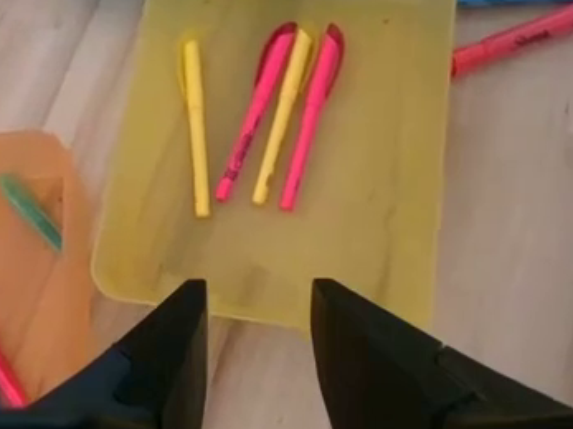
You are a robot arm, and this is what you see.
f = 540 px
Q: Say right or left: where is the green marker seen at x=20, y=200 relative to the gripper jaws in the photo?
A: left
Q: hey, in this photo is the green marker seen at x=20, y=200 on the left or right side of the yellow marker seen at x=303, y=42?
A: left
